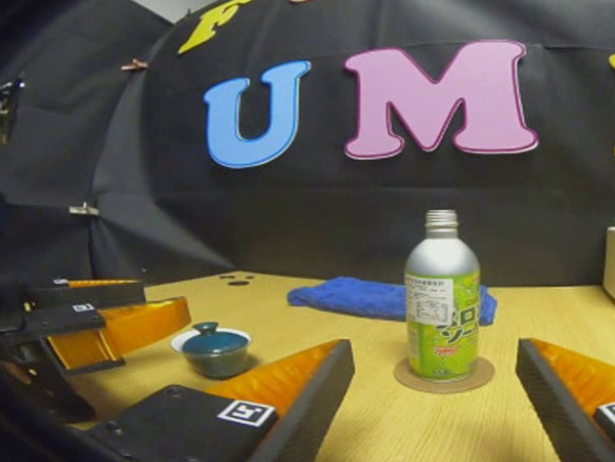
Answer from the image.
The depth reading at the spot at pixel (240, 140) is 658 millimetres.
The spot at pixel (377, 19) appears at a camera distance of 488 millimetres.
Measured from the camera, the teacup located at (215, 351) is 260 millimetres away.
